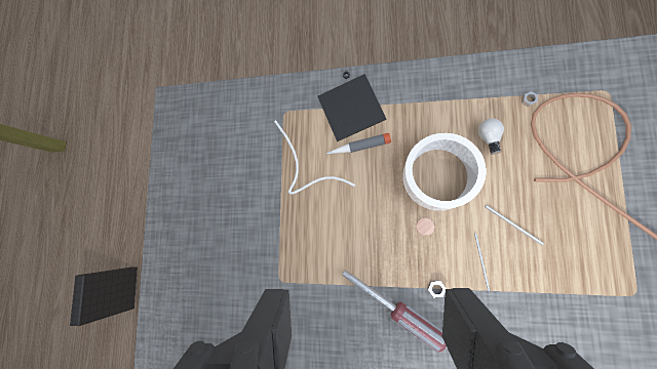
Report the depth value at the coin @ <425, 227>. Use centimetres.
40.3 centimetres.
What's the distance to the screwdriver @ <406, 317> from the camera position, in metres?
0.370 metres.
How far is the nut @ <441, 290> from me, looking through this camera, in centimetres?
38.3 centimetres.
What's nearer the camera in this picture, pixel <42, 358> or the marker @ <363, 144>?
The marker @ <363, 144>.
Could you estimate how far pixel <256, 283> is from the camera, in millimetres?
436 millimetres.
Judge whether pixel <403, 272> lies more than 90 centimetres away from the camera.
Nope.
